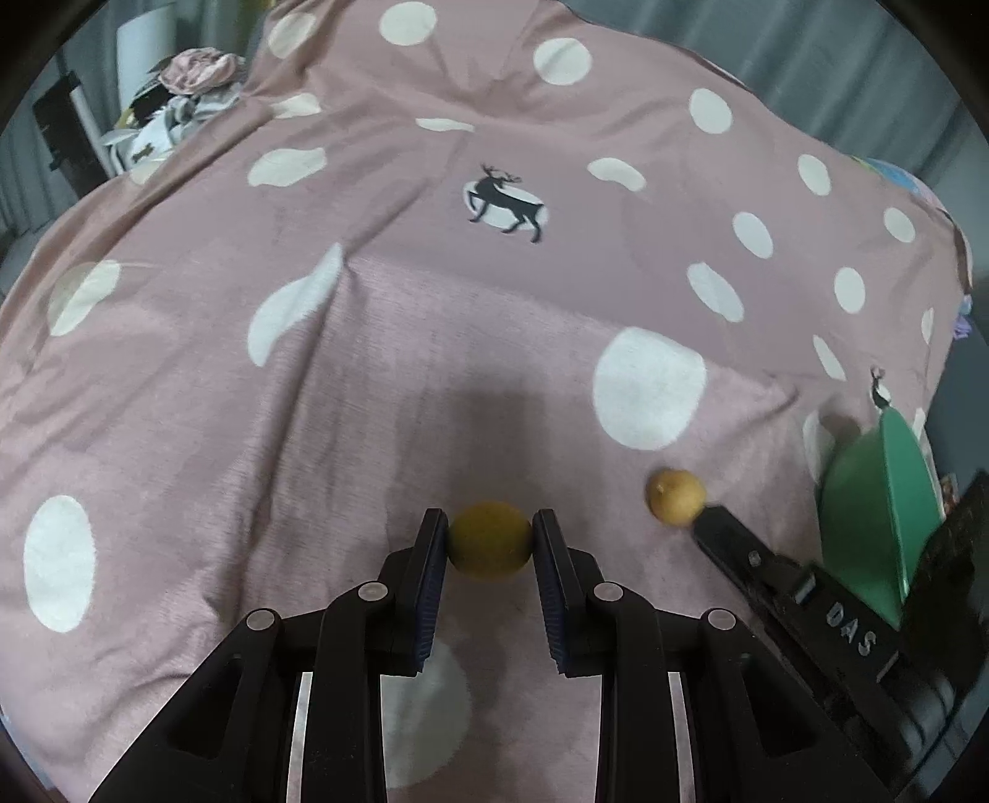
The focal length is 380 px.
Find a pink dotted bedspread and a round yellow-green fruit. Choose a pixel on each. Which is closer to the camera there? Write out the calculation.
Pink dotted bedspread: at (433, 322), depth: about 16.3 cm
Round yellow-green fruit: at (490, 541), depth: about 10.9 cm
Comparison: 10.9 < 16.3
Closer to the camera: round yellow-green fruit
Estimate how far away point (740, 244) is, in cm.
33.8
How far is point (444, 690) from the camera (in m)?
0.112
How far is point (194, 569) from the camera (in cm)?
8.6
